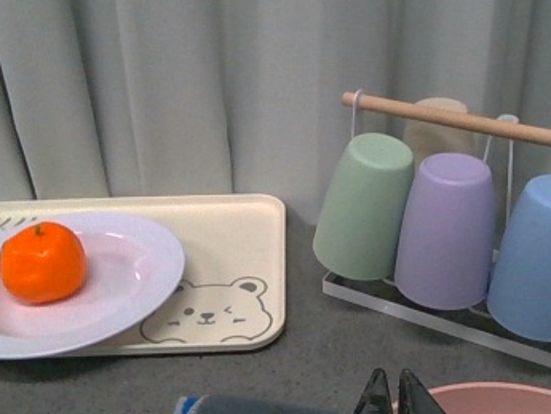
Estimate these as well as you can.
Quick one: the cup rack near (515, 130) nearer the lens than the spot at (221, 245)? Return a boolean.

True

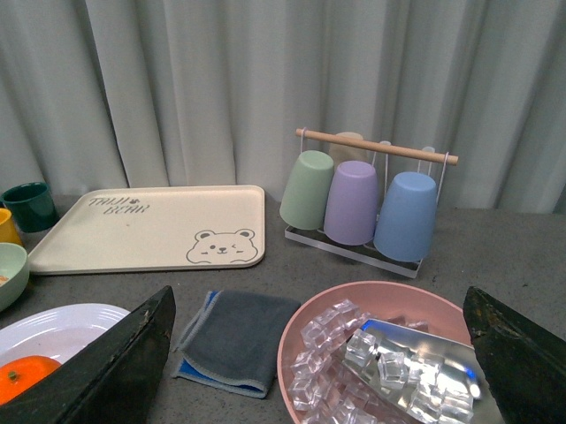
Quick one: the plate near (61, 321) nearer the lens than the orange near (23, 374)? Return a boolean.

False

